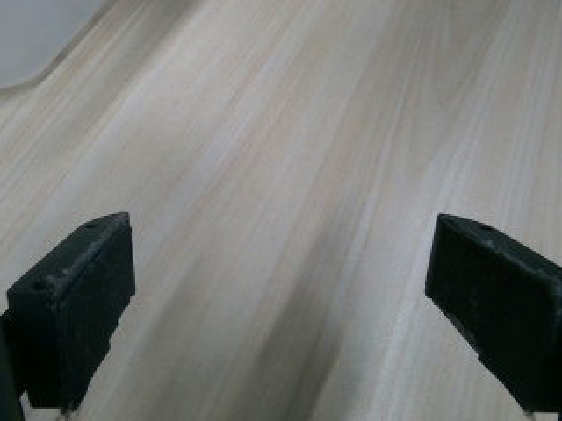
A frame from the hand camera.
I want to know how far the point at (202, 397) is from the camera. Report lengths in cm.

11.4 cm.

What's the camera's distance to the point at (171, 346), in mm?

118 mm.

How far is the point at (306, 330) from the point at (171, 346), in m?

0.044 m.

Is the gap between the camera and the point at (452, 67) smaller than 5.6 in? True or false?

False.

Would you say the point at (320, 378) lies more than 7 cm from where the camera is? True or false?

True.

